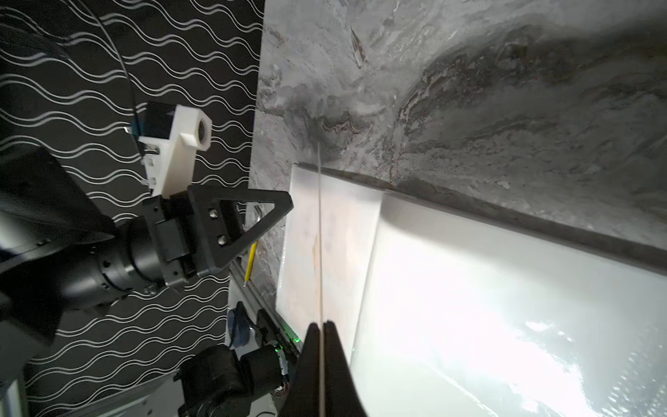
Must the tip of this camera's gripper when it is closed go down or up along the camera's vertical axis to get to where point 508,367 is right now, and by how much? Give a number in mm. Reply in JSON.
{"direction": "down", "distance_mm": 48}

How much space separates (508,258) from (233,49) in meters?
0.587

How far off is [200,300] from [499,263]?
652 mm

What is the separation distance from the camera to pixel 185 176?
219 mm

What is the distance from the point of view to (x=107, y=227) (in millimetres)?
190

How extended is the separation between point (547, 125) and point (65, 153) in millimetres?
626

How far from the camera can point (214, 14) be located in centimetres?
47.0

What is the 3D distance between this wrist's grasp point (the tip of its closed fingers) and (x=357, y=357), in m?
0.184

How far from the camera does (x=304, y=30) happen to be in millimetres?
352

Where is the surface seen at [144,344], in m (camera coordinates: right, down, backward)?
(-0.416, 0.304, -0.541)

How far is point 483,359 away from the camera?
161 millimetres

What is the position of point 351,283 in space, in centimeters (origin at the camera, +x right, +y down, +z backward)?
(3.2, 8.3, -26.1)

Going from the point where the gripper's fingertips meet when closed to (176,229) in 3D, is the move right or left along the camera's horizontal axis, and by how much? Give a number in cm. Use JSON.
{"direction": "left", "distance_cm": 10.6}

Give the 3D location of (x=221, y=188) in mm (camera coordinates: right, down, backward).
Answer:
(-82, -12, -187)

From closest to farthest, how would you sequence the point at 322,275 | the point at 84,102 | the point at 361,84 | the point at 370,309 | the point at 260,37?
1. the point at 370,309
2. the point at 361,84
3. the point at 322,275
4. the point at 84,102
5. the point at 260,37

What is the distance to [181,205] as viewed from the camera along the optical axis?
184 millimetres

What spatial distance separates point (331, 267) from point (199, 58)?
47.3 cm

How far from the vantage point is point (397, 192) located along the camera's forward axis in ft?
0.754

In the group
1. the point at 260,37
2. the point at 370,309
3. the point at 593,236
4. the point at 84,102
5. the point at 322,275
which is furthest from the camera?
the point at 260,37

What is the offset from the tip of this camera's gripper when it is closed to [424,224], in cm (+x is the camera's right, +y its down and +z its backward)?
(8.0, -3.6, -9.1)

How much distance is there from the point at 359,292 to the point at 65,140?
52.4 centimetres

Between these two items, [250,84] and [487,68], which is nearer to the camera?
[487,68]

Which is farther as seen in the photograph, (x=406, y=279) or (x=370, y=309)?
(x=370, y=309)

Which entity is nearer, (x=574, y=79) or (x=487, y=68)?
(x=574, y=79)

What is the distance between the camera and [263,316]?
0.453 metres

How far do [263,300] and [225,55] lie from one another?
1.599ft

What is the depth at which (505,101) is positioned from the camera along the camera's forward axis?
0.532 ft
